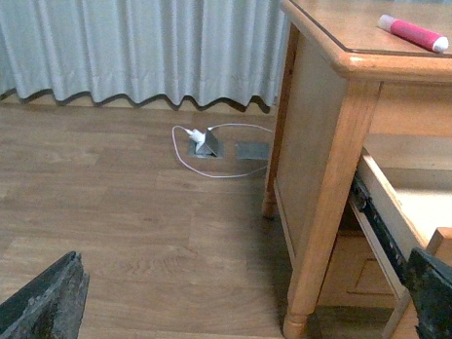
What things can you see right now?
Desk, open drawer, marker, curtain, white cable, wooden floor

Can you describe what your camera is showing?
A wooden desk with an open drawer stands on a wood-look floor, with a pale curtain and a white cable in the background.

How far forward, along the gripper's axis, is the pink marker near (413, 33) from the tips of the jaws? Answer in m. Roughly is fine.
0.37

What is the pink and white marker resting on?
It is resting on top of the wooden desk.

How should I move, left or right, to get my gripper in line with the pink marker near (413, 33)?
right

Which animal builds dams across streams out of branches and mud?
The beaver

